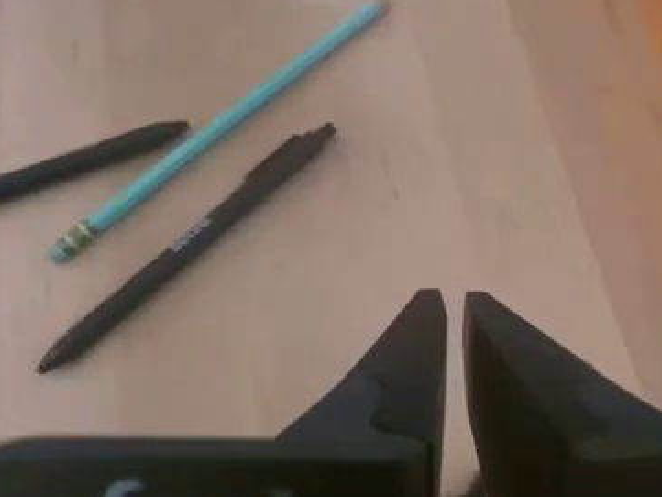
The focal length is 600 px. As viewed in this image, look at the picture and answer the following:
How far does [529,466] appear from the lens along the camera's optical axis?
0.071 metres

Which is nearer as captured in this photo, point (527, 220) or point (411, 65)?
point (527, 220)

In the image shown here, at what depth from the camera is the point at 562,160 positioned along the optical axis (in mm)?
249

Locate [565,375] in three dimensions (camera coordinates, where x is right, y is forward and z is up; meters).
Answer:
(0.029, 0.071, -0.016)

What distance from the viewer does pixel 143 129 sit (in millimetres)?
257

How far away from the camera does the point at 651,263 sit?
0.759 feet

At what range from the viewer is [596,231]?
0.778ft

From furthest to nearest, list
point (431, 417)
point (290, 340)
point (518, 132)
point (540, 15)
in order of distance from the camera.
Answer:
point (540, 15) > point (518, 132) > point (290, 340) > point (431, 417)

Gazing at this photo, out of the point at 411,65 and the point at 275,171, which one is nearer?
the point at 275,171

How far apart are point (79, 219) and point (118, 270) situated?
29mm

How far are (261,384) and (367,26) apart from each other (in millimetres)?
170

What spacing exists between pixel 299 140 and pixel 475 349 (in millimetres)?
173

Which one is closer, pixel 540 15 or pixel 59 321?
pixel 59 321

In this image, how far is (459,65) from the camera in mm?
268

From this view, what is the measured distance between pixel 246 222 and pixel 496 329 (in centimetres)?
17.2

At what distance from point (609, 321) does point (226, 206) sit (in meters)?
0.159

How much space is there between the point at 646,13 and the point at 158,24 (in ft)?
0.770

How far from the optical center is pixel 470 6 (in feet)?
0.917

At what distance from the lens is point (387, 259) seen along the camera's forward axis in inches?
9.39

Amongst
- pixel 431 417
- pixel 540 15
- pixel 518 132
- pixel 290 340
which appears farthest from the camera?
pixel 540 15

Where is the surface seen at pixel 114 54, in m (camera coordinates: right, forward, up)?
(-0.098, 0.280, 0.089)

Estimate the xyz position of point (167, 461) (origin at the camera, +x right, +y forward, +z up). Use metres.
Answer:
(-0.010, 0.037, -0.013)

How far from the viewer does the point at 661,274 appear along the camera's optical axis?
0.753ft
